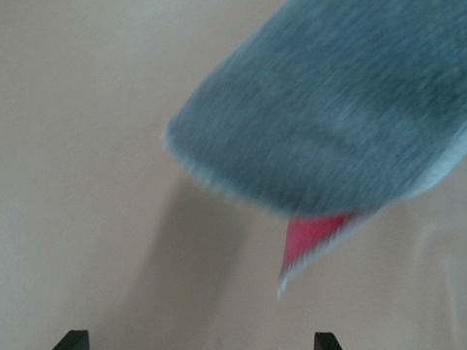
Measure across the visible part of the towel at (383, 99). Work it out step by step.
Actual span ~ 7.2 cm
Edges: (287, 1), (451, 168)
Apparent span = sqrt((451 - 287)**2 + (168 - 1)**2) = 234 px
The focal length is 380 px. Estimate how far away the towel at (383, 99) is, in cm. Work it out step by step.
Distance from the camera = focal length * actual span / apparent span = 380 * 7.2 / 234 = 11.7 cm
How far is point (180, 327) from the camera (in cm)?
37.2
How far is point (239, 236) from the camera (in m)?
0.436
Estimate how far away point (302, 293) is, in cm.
45.4
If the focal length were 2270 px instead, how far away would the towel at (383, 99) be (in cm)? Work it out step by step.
Distance from the camera = focal length * actual span / apparent span = 2270 * 7.2 / 234 = 69.8 cm
